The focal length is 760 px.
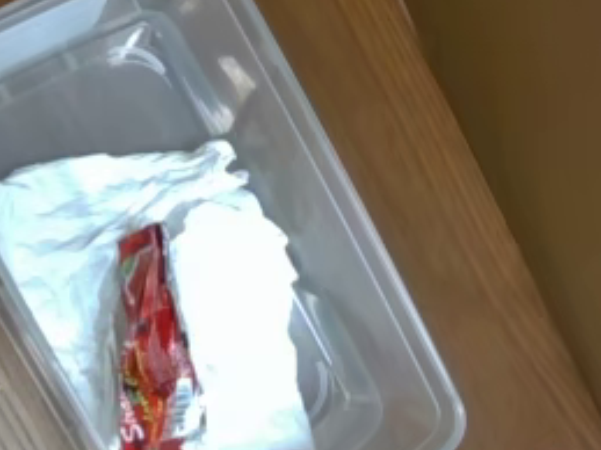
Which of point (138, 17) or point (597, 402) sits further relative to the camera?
point (597, 402)

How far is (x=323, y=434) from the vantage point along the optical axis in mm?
508

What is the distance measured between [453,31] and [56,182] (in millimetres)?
316

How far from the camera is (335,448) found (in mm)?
509

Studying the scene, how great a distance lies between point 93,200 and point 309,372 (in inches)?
7.18

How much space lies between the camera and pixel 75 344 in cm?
42.0

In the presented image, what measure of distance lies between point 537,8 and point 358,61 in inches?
4.69

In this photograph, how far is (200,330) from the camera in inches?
17.45

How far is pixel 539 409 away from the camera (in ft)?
1.997

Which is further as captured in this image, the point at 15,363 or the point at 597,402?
the point at 597,402

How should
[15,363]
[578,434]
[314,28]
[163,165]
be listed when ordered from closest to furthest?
[15,363]
[163,165]
[314,28]
[578,434]

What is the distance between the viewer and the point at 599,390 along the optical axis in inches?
24.61

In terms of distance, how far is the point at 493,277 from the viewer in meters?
0.598

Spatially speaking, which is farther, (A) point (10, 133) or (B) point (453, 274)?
(B) point (453, 274)

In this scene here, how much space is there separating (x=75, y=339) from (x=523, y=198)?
1.153 ft

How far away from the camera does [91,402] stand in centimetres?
41.8

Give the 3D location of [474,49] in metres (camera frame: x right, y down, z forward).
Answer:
(0.121, -0.126, 0.570)

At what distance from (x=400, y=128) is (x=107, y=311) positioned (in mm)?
263

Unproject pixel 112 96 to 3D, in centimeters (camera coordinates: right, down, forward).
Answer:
(-11.8, -8.1, 46.1)

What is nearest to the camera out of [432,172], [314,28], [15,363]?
[15,363]

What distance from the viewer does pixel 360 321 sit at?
19.05 inches

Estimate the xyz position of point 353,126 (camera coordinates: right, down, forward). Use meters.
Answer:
(0.035, -0.070, 0.550)

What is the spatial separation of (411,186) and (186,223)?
19.8 centimetres
